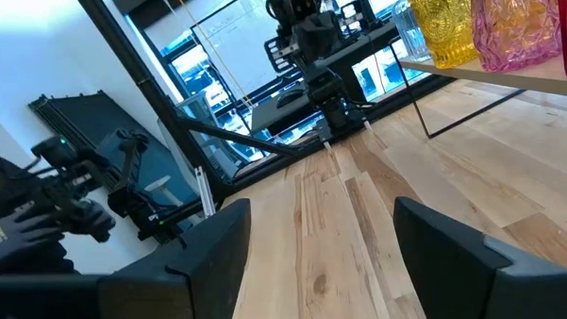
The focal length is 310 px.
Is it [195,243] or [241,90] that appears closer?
[195,243]

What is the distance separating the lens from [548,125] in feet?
1.259

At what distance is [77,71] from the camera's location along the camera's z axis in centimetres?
341.1

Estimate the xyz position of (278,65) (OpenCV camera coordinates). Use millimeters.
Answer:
(-7, -160, 523)

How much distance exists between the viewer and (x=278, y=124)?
1.147 metres

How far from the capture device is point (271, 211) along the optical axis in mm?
605

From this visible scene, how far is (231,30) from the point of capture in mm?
3308

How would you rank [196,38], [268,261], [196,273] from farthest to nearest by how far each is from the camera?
[196,38], [268,261], [196,273]

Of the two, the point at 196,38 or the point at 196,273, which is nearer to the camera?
the point at 196,273

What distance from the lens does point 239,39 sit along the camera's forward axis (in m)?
3.331

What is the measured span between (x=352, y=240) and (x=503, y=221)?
171mm

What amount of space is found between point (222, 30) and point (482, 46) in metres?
3.433

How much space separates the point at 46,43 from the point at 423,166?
13.185 feet

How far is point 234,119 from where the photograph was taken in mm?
3621

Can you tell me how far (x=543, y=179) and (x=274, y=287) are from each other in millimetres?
335

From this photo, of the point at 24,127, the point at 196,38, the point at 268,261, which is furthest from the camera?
the point at 196,38

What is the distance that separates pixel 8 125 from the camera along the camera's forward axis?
2.531 metres

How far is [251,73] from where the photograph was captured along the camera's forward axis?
3443 millimetres

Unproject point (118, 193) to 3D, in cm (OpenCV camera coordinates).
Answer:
(-43.2, 8.8, 81.6)

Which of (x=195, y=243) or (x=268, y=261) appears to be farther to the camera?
(x=268, y=261)

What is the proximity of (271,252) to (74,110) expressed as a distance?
3281 mm

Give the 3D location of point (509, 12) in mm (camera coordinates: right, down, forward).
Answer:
(167, -108, 217)

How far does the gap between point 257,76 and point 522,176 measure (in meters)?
3.313
